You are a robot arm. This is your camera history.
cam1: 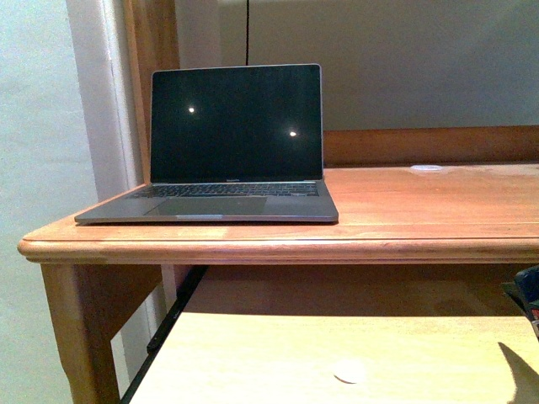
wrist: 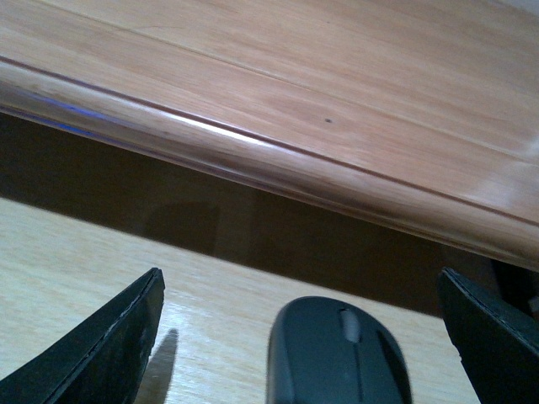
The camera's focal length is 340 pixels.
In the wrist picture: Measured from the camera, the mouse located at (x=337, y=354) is 13.0 cm away.
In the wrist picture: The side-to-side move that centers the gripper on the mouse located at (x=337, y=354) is 1.8 cm right.
